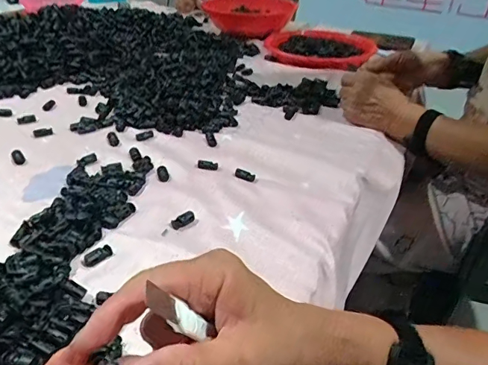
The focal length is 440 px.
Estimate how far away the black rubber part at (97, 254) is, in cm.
44.5
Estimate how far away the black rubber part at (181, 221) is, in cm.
50.1
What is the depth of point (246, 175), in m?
0.585
